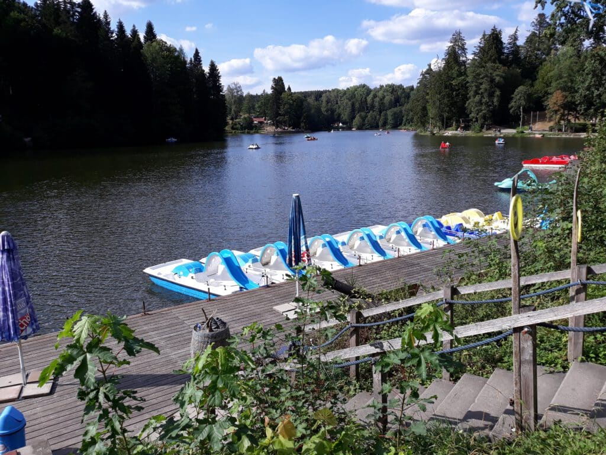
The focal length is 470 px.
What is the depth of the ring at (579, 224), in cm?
406.0
